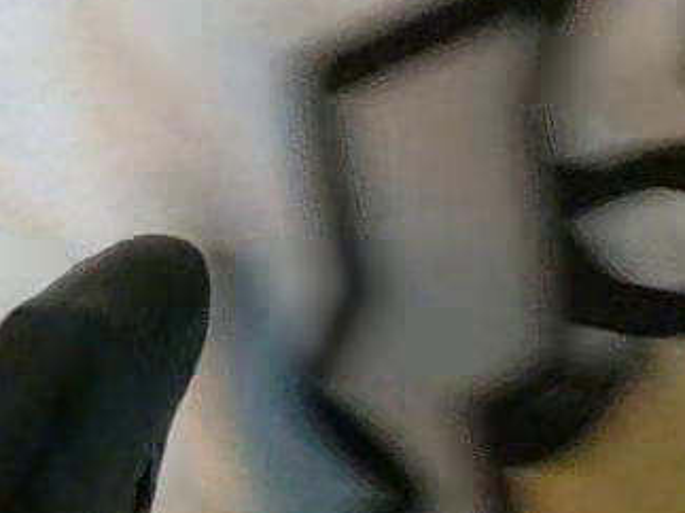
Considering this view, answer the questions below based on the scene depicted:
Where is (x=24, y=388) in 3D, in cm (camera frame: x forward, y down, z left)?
(6.9, 1.0, 2.4)

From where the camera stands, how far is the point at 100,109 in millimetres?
114

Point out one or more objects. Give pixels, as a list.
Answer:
- quilt [427, 81]

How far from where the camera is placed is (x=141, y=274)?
0.299 ft

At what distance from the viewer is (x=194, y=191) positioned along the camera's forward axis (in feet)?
0.368

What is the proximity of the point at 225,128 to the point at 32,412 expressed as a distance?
0.051m

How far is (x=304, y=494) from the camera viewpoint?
0.374 ft

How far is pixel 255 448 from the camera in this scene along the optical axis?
11.4 cm

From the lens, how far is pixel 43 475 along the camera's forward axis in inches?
2.54

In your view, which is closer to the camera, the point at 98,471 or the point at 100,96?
the point at 98,471

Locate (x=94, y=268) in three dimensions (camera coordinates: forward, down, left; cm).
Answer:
(9.4, 0.1, 2.6)

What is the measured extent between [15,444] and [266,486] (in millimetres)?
54

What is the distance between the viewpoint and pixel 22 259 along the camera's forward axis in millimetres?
122

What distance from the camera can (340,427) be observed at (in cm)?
11.2

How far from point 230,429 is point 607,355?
0.160ft

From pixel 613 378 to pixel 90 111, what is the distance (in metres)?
0.075
